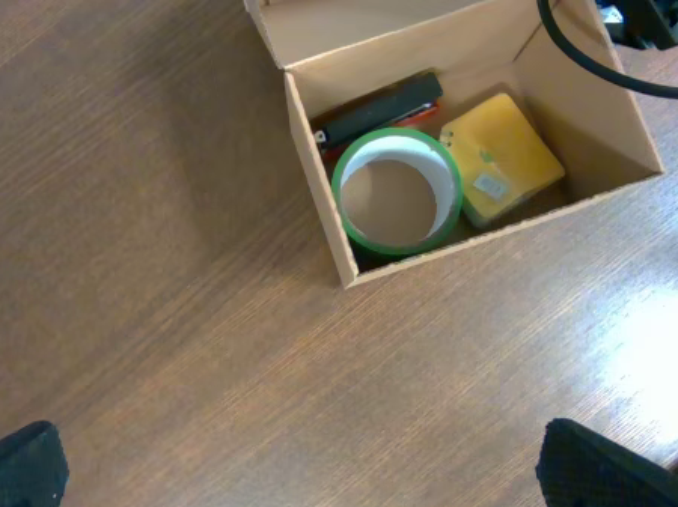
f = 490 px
### How far past the fingertips, in the pointing direction, is the yellow notepad seen at column 510, row 166?
1. 21.5 inches
2. 11.4 inches
3. 6.0 inches
2

### How should I move, left or right, to get my gripper in line with the box seen at column 348, row 45?
1. right
2. left
1

### Straight-line distance, gripper fingertips to the green tape roll seen at column 403, row 145?
1. 44.6 inches
2. 87.6 inches
3. 22.7 inches
4. 11.6 inches
4

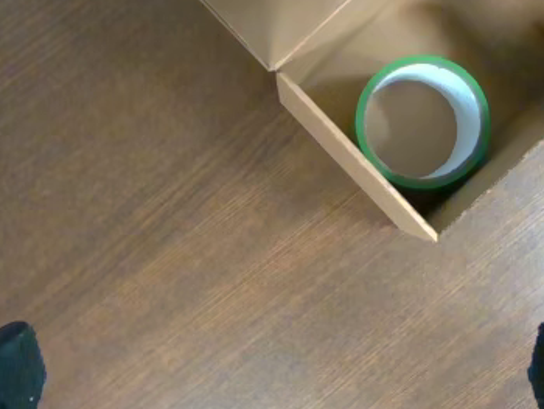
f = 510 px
### How far past the fingertips, in the pointing direction, is the green tape roll seen at column 428, row 70?
1. 5.6 inches
2. 1.4 inches
3. 2.8 inches
4. 11.0 inches
4

### How should I move, left or right, to get my gripper in line with the green tape roll seen at column 428, row 70?
1. left
2. right
2

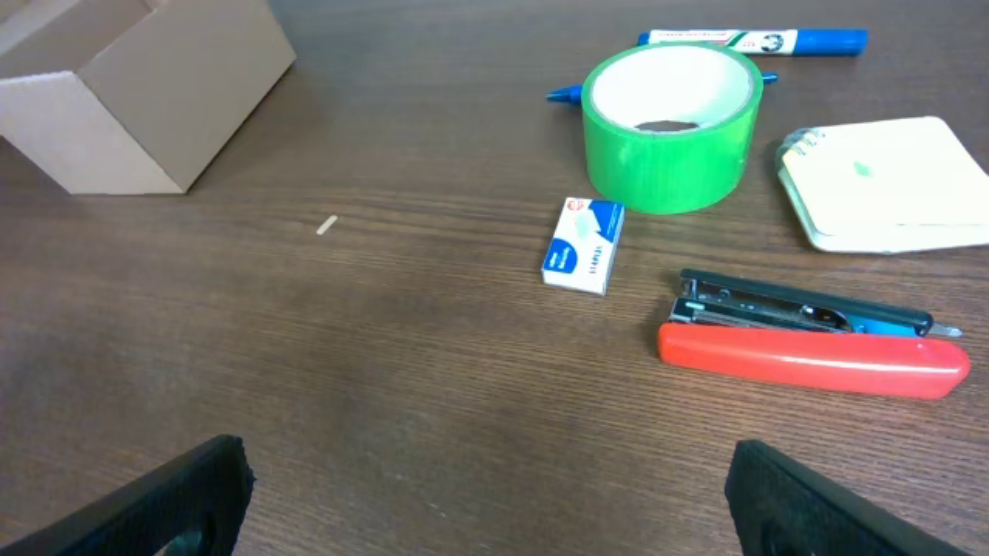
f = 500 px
### How far past the fingertips, in the pointing direction, is the blue marker seen at column 791, row 40?
1. 16.5 inches
2. 23.9 inches
3. 34.5 inches
4. 11.4 inches
4

### How should I move, left or right, to get my gripper in line with the green tape roll seen at column 668, row 172?
1. left
2. right
2

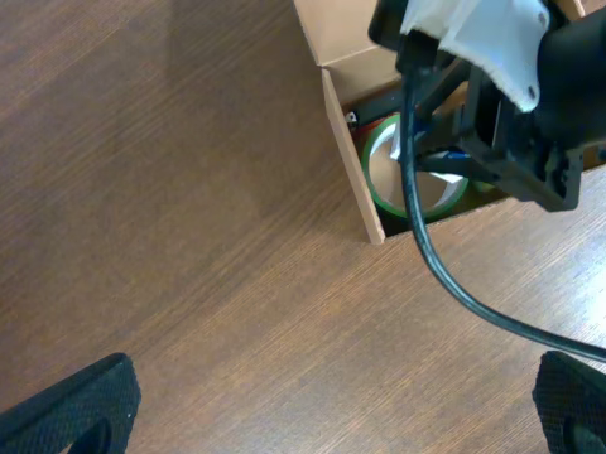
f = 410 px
### How far past the fingertips, in the pointing direction, is the green tape roll seen at column 379, row 143?
1. 7.5 inches
2. 11.6 inches
2

### How should I move, left or right, to get my gripper in line with the box seen at column 356, row 63?
1. right
2. left
1

